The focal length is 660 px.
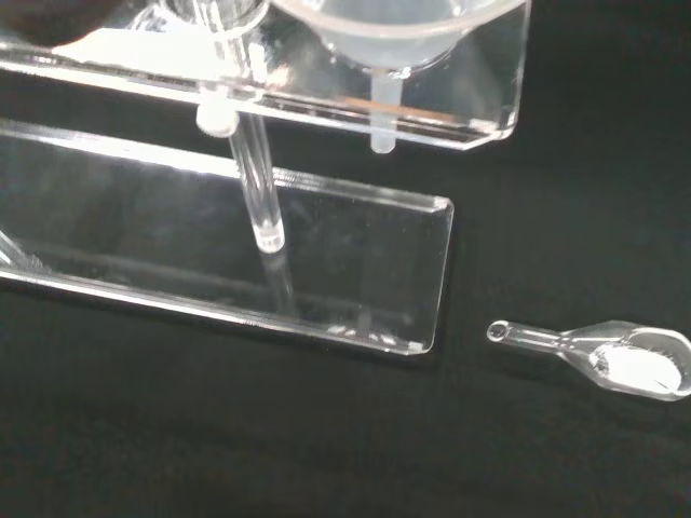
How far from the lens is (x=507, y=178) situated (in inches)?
15.75

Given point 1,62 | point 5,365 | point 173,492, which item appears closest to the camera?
point 1,62

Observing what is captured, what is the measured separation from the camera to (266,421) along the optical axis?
0.338 m

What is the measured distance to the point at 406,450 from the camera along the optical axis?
0.332m

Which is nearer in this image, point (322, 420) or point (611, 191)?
point (322, 420)

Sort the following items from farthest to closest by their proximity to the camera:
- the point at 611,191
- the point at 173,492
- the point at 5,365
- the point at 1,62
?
the point at 611,191 → the point at 5,365 → the point at 173,492 → the point at 1,62

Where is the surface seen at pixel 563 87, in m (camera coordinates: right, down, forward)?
(0.139, -0.112, 0.429)

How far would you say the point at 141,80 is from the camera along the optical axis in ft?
0.666

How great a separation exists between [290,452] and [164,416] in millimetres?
67

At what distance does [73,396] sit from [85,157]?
147 mm

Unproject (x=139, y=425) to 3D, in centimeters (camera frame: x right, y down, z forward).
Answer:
(-10.6, 8.4, 33.6)

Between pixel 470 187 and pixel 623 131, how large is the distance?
107 millimetres

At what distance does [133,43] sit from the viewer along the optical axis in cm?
20.6

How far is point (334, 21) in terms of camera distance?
0.562 ft

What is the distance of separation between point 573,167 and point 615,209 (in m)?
0.036

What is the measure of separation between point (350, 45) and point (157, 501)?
243 millimetres

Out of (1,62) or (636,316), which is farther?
(636,316)

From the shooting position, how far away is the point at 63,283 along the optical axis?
36.9 cm

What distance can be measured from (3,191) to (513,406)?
1.032ft

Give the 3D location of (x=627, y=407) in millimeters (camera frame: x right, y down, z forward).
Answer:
(144, 76, 343)

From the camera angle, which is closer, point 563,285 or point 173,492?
point 173,492

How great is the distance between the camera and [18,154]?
1.322ft

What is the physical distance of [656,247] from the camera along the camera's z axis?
0.381 m
